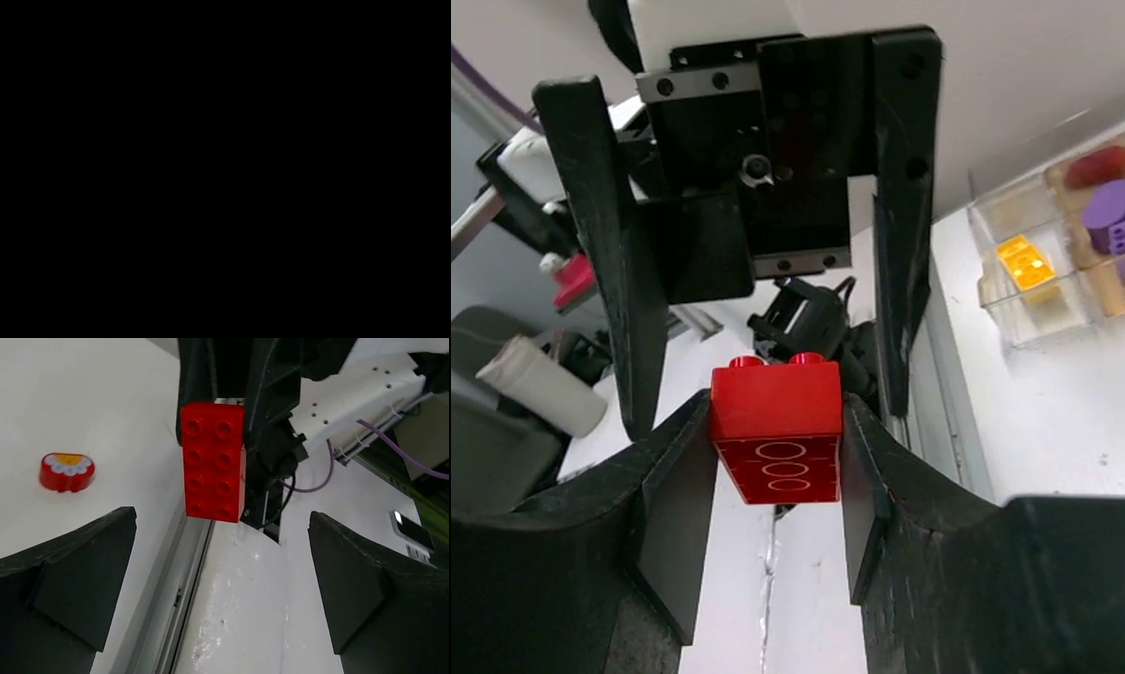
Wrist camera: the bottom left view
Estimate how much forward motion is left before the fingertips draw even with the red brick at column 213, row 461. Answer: It's 35 millimeters.
